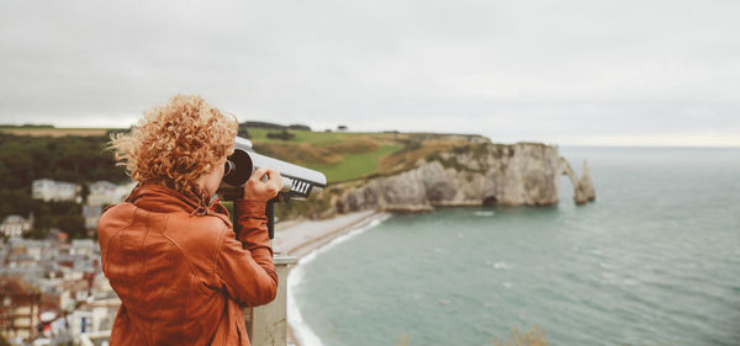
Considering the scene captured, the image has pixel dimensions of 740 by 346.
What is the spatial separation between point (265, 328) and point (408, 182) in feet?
199

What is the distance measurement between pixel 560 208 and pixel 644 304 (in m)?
41.8

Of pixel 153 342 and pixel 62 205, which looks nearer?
pixel 153 342

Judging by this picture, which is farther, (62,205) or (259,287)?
(62,205)

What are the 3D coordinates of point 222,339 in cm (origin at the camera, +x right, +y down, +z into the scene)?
(-43, 49, 125)

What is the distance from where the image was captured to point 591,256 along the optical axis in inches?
1446

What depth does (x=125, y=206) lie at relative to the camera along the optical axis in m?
1.18

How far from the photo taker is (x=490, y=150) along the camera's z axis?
226 ft

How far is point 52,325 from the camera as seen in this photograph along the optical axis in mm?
21953

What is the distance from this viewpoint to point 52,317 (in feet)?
75.3

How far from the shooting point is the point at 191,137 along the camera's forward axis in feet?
4.03

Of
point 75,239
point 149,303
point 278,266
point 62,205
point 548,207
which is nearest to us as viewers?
point 149,303

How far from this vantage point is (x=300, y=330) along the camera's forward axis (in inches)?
814

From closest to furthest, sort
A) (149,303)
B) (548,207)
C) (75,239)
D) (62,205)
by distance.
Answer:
(149,303) → (75,239) → (62,205) → (548,207)

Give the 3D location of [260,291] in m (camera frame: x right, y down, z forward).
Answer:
(-0.32, 0.35, 1.27)

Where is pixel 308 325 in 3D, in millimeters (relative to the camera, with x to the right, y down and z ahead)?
(-3077, 7707, 21562)

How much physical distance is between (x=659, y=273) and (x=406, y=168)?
120 ft

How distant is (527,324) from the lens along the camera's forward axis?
854 inches

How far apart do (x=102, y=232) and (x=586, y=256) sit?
4123cm

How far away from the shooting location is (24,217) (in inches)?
2008

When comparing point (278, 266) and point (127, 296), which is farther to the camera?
point (278, 266)

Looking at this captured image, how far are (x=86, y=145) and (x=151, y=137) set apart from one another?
244 ft

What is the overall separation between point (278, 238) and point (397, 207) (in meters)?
24.0
